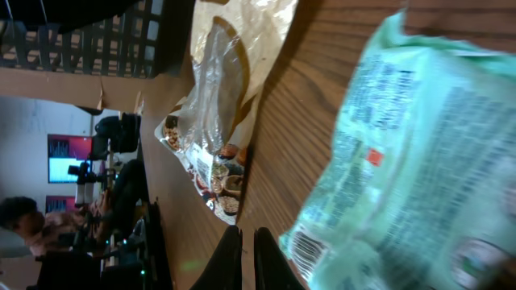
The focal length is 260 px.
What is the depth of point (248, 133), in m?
0.20
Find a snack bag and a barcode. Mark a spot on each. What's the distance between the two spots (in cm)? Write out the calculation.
Snack bag: at (405, 225), depth ≈ 8.0 cm
Barcode: at (309, 250), depth ≈ 11.5 cm
Gap across the image ≈ 3.1 cm
Depth gap = 11.5 - 8.0 = 3.5 cm
Total distance = √(gap across the image² + depth gap²) = √(3.1² + 3.5²) = 4.7 cm
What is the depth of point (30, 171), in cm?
249.4
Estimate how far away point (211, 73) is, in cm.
18.3
